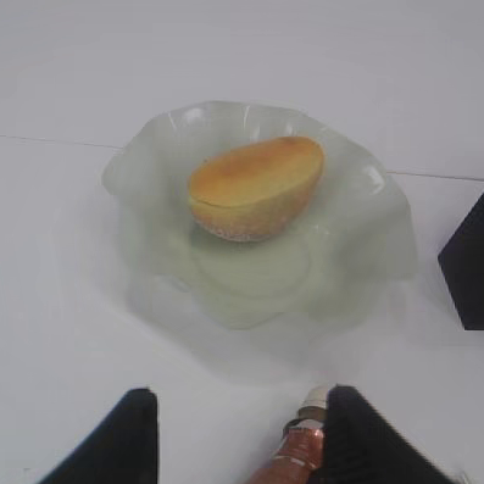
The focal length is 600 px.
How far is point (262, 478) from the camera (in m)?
0.300
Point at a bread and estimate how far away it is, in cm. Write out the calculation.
Position in the image: (248, 192)
Edge pixels: (247, 147), (272, 236)
Apparent span = √((272 - 247)² + (236 - 147)²) = 92 px
True span ≈ 6.6 cm
Depth = focal length · true span / apparent span = 600 · 6.6 / 92 = 43.0 cm
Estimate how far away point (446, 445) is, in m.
0.379
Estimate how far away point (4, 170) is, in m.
0.460
